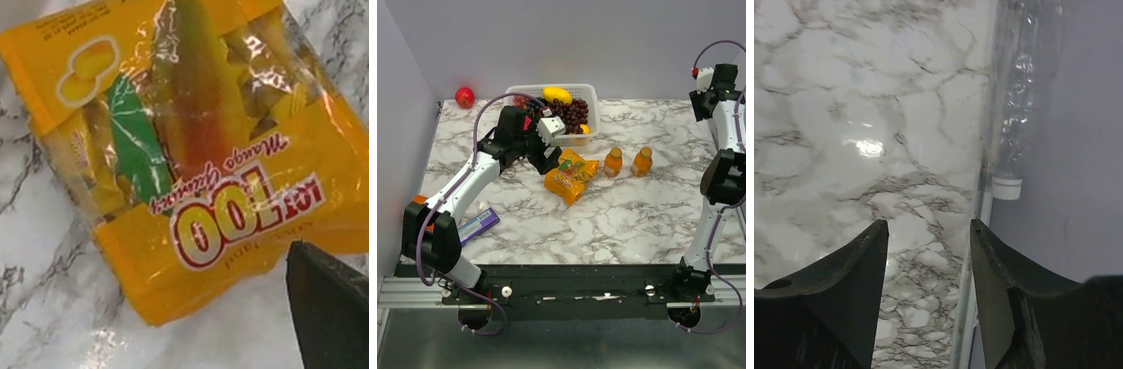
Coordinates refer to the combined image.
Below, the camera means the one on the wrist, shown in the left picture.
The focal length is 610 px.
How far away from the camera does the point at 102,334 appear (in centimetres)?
32.6

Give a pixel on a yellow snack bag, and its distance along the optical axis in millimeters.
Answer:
(191, 150), 261 millimeters

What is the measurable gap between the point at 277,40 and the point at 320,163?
64 millimetres

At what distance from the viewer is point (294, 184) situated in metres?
0.263

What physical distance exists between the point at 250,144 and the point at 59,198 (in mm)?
121

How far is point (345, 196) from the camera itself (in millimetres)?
268

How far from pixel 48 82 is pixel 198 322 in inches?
5.86

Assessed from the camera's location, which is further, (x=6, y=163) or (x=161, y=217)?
(x=6, y=163)

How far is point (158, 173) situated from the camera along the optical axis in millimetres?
257

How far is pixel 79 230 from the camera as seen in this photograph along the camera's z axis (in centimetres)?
33.2

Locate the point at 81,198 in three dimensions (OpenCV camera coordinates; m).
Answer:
(-0.047, 0.006, 0.272)

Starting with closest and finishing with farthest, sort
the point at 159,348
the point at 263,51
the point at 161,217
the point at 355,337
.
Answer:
the point at 355,337, the point at 161,217, the point at 263,51, the point at 159,348

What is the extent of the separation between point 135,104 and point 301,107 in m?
0.076

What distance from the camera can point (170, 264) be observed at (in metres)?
0.258

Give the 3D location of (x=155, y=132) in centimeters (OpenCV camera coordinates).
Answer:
(-1.3, -2.3, 25.9)

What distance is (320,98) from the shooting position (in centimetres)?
27.9

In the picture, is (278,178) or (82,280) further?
(82,280)

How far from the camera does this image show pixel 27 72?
0.272 m
